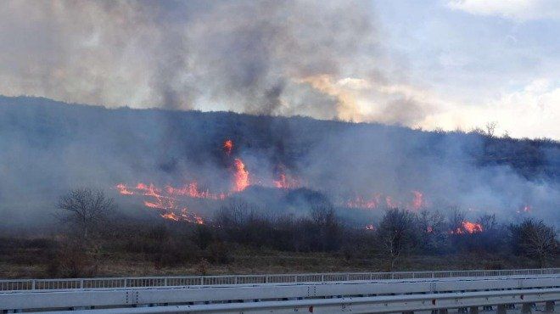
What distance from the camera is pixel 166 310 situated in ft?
35.3

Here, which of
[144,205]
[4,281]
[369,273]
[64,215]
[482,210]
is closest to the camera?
[4,281]

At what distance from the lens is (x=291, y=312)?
12336mm

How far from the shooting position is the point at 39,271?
32.6 metres

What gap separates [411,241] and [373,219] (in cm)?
1981

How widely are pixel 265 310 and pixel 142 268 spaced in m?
26.2

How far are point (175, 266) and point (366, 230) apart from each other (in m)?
26.4

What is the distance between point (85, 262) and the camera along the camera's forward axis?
33.7m

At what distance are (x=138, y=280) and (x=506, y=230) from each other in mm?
44095

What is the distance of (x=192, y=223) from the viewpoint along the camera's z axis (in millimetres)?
54969

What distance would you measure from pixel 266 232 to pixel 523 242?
22492mm

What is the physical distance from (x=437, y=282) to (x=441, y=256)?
3436cm

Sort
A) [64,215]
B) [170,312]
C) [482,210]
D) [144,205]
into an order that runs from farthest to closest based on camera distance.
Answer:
[482,210]
[144,205]
[64,215]
[170,312]

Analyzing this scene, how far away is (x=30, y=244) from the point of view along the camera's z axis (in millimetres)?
40969

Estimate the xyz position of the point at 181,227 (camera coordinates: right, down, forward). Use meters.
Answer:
(-8.09, 5.80, 52.03)

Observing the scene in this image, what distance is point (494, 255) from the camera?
5491 centimetres

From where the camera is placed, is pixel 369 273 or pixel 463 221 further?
pixel 463 221

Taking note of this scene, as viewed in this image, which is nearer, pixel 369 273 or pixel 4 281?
pixel 4 281

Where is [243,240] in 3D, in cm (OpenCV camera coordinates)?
(-288, 667, 5078)

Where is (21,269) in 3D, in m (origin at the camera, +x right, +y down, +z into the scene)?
(-13.83, 6.02, 34.03)

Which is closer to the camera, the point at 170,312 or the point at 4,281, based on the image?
the point at 170,312

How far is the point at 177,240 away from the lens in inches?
1785

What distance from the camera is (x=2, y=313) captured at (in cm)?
1251
